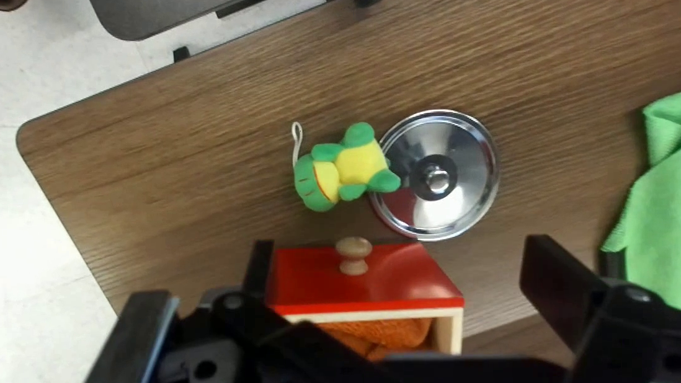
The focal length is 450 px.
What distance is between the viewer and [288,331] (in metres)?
0.094

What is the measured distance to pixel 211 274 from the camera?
34.5 cm

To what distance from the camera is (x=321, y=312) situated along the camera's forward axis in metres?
0.234

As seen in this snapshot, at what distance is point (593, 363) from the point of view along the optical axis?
0.278ft

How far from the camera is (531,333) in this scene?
14.93 inches

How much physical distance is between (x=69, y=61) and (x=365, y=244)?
0.909 metres

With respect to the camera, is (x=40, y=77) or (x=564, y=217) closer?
(x=564, y=217)

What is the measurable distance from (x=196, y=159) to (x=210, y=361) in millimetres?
227

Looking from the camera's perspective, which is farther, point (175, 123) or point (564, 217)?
point (564, 217)

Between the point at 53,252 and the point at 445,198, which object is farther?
the point at 53,252

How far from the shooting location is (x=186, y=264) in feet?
1.117

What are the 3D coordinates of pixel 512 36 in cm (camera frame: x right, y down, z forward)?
(11.3, -10.2, 30.8)

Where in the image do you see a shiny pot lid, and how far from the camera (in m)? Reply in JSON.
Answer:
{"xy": [454, 167], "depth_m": 0.326}

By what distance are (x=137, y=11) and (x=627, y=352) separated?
0.993 feet

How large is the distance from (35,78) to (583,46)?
1016mm

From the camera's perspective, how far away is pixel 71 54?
0.924 metres

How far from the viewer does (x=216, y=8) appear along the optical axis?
0.288 m

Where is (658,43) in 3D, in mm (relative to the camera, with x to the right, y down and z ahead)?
(213, -99, 315)
